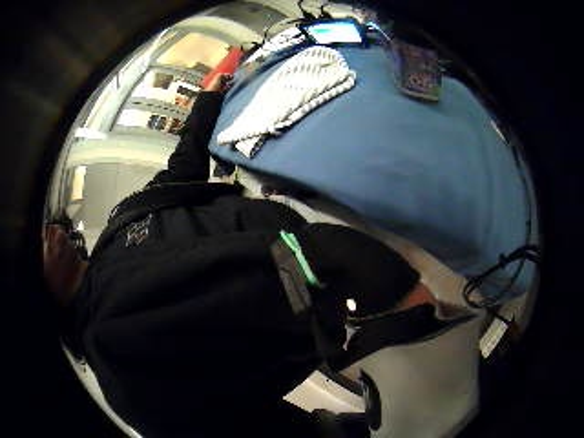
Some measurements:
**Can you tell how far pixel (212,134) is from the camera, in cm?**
29.8

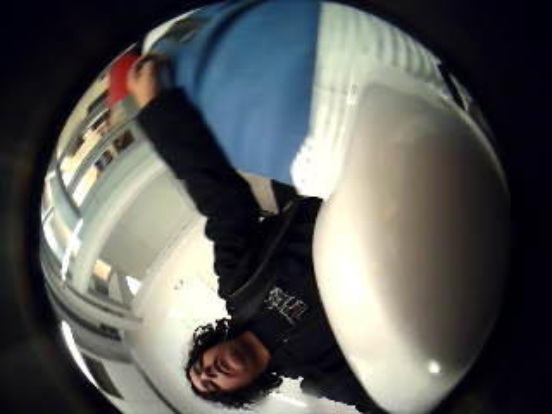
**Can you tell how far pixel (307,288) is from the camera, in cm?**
25.5

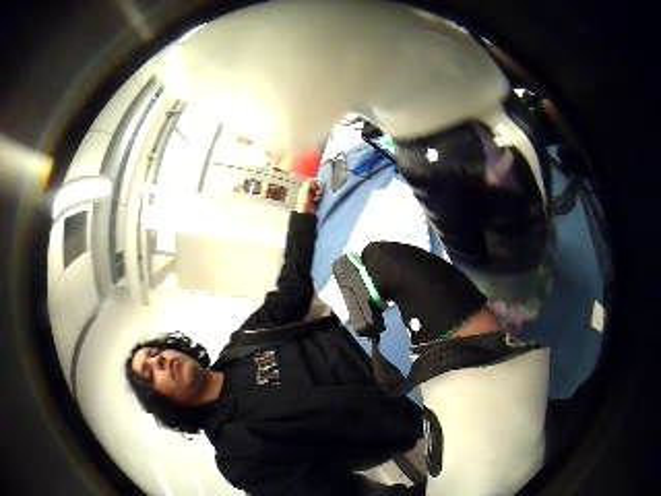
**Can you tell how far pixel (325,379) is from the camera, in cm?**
32.5

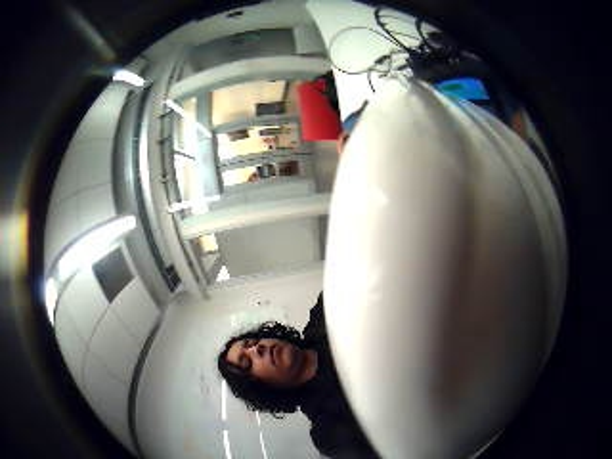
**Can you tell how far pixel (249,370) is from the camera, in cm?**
32.2

